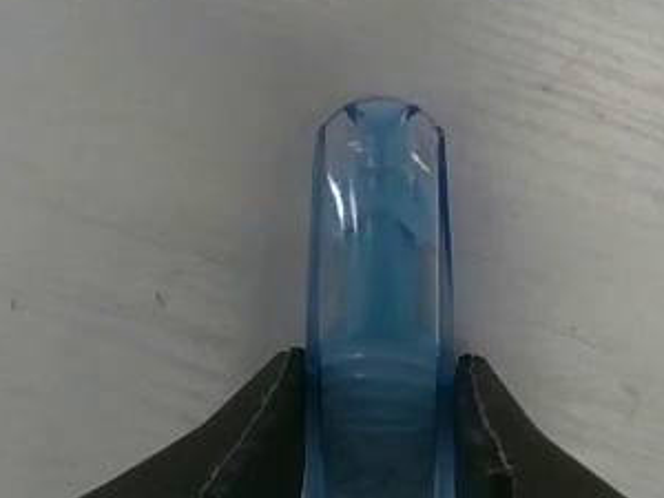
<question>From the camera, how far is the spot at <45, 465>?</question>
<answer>15.9 centimetres.</answer>
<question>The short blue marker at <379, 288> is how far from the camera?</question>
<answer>13.4 centimetres.</answer>
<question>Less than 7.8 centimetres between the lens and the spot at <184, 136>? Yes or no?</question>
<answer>No.</answer>
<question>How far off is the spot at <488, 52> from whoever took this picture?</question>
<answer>14.0 centimetres.</answer>
